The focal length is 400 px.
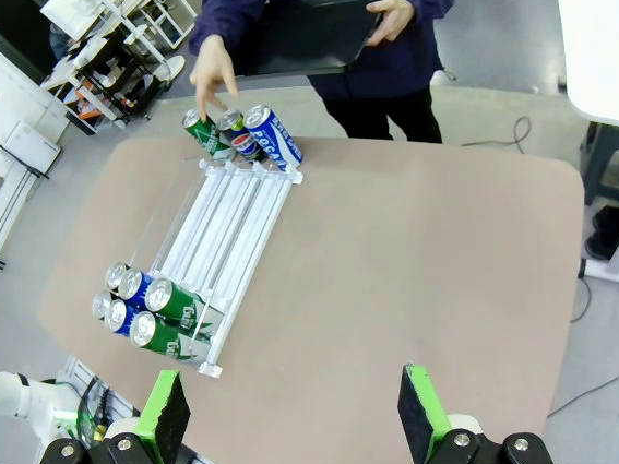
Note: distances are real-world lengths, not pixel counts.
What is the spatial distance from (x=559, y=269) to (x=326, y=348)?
341mm

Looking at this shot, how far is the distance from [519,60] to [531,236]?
5.695 ft

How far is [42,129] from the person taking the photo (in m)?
3.69

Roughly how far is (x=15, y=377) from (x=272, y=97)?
2.06 metres

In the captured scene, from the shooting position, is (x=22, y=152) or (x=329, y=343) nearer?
(x=329, y=343)

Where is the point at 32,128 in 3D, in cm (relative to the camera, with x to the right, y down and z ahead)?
(-279.5, -109.1, 323.2)

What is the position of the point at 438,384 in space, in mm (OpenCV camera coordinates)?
(163, 191, 456)

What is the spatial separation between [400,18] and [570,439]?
1312 millimetres

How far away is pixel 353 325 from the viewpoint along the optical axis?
1.779 feet

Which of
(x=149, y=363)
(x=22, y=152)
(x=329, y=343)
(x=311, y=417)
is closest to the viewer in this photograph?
(x=311, y=417)

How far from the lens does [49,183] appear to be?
11.071 feet

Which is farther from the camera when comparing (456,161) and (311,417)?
(456,161)

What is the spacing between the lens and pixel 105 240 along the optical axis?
89.7cm

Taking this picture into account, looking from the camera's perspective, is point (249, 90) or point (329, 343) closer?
point (329, 343)

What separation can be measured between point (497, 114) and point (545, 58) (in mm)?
514

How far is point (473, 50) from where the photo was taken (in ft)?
6.20

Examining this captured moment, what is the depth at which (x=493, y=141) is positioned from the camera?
1.60 meters

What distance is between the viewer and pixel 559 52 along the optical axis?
65.45 inches

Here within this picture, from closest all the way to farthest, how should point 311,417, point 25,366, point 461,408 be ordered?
point 461,408 → point 311,417 → point 25,366

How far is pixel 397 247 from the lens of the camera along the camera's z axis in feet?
1.87

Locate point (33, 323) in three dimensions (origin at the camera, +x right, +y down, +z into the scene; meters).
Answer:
(-2.107, 0.675, 2.450)

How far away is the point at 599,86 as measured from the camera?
54.7cm

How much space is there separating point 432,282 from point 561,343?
0.20 m
